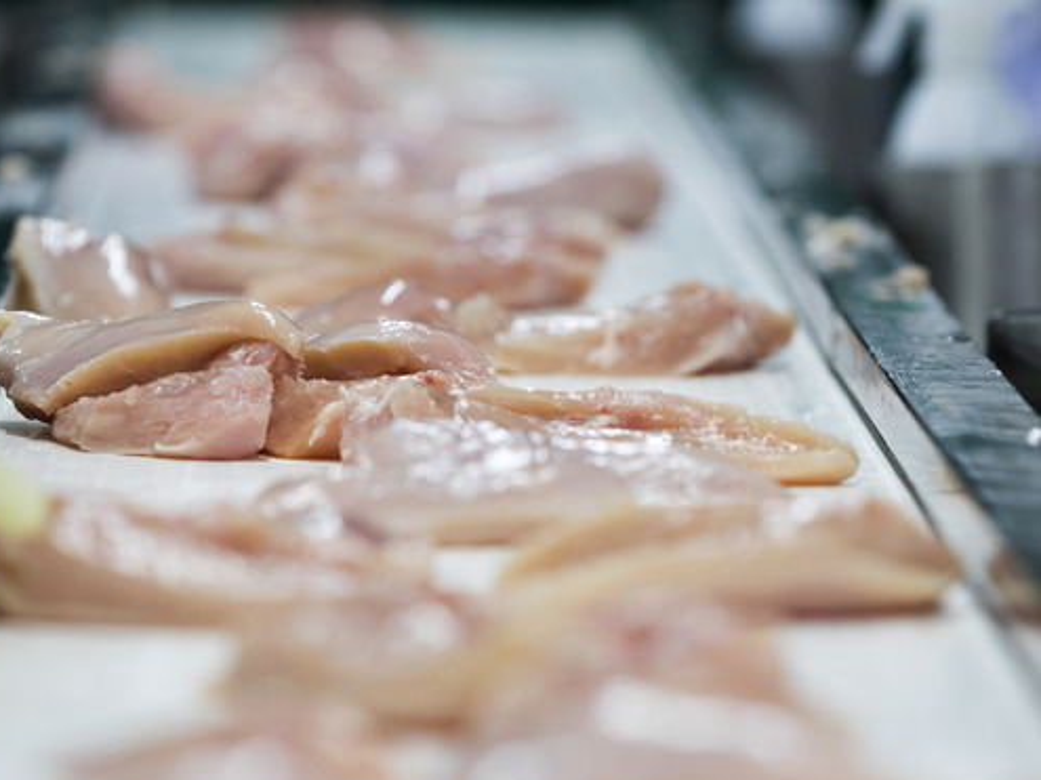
Along the camera's viewing axis, the raw chicken breast seen at (501, 482) is 1.035 metres out.
The raw chicken breast seen at (501, 482) and the raw meat seen at (558, 417) sit about 0.109 metres from each other.
From the look of it, the raw meat seen at (558, 417) is 1.137 metres from the camera.
In this photo, of the surface at (926, 196) and the surface at (989, 652), the more distant one is the surface at (926, 196).
The surface at (655, 535) appears at a camera distance of 0.972 metres.
Relative to the camera, the surface at (240, 598) sits at a depth of 0.941 metres.
Straight-line distance, the surface at (926, 196) to the surface at (655, 535): 0.772 metres.
Straight-line distance, the surface at (240, 598) to the surface at (989, 652): 0.217 metres.
